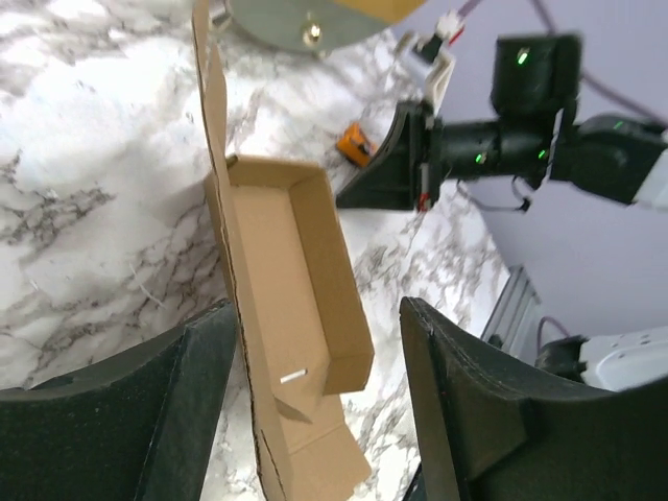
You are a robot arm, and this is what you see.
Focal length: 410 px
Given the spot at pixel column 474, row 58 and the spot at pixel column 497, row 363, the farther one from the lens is the spot at pixel column 474, row 58.
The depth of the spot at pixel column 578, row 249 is 0.713m.
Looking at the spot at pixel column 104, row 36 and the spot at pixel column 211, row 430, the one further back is the spot at pixel column 104, row 36.
